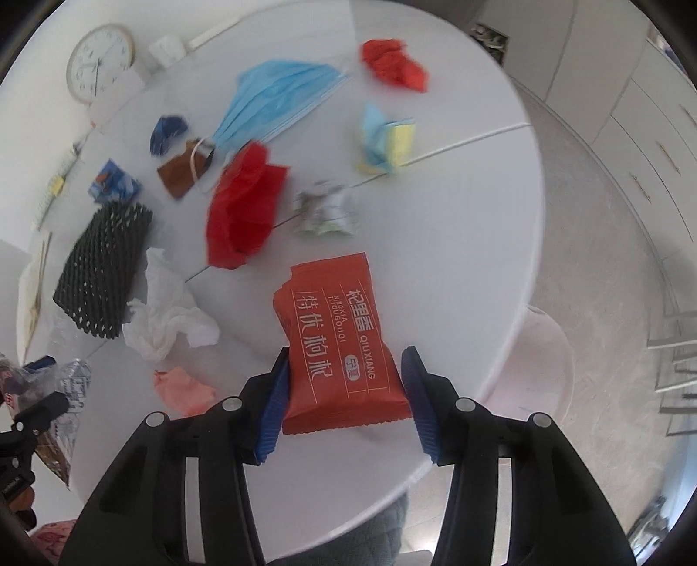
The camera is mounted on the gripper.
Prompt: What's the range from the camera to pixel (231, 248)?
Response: ~15.3 centimetres

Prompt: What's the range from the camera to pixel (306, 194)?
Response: ~16.2 centimetres

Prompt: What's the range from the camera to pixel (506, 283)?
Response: ~15.1 centimetres

